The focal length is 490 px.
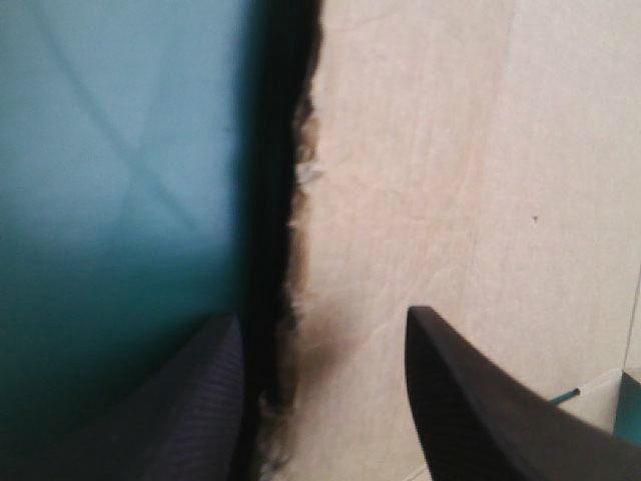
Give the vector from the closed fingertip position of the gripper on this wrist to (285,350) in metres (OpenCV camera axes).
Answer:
(-0.010, 0.005, 0.014)

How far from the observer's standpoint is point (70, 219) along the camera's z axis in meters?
0.098

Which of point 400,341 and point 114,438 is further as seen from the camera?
point 400,341

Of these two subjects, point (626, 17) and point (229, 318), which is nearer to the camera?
point (229, 318)

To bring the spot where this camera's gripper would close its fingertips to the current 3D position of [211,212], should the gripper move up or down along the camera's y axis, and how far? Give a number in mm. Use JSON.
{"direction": "up", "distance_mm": 32}

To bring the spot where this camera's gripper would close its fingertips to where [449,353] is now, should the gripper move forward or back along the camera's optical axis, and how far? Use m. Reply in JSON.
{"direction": "back", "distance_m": 0.028}

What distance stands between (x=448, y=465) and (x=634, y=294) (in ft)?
0.935

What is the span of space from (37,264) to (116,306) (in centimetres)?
1.8

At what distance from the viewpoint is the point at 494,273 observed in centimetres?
20.7

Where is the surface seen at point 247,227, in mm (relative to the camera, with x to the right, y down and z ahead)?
(-17, 3, 122)

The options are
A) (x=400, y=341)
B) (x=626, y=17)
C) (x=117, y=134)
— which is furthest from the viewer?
(x=626, y=17)

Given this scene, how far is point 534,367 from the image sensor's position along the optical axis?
0.244 meters

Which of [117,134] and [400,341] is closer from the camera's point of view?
[117,134]

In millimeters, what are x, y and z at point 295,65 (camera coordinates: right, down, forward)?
(-5, -38, 125)

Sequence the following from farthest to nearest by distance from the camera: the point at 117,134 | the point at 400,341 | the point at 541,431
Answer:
the point at 400,341 → the point at 117,134 → the point at 541,431

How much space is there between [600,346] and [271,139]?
0.863ft

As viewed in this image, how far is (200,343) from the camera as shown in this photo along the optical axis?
0.099 m

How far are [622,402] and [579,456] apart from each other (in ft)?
1.070

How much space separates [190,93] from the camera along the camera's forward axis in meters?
0.108

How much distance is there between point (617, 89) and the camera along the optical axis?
0.831 ft

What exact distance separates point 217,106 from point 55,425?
75 mm

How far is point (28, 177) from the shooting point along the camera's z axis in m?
0.093

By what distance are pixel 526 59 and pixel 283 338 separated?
5.77 inches

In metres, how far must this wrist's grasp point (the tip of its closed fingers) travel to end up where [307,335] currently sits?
0.021

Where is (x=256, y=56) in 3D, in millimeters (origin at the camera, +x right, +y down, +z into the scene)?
(-14, -38, 117)

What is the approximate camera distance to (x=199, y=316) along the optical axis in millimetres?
118

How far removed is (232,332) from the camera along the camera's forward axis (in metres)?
0.108
